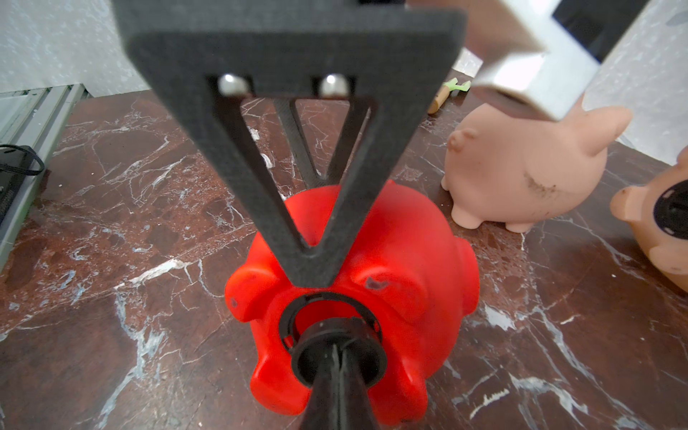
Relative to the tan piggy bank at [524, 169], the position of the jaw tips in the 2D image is lower.
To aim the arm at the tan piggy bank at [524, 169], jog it 0.139 metres to the right and 0.037 metres up.
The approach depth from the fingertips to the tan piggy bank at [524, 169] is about 0.114 metres.
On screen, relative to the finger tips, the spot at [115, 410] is lower.
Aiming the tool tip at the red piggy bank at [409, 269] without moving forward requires 0.025 metres to the right and 0.034 metres up.
